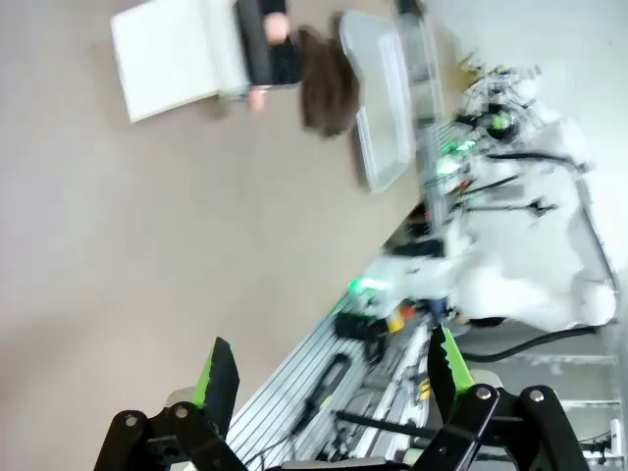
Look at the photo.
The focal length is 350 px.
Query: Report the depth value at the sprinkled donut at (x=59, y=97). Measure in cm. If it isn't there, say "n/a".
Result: n/a
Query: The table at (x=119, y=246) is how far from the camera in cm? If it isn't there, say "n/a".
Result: Approximately 27.6 cm
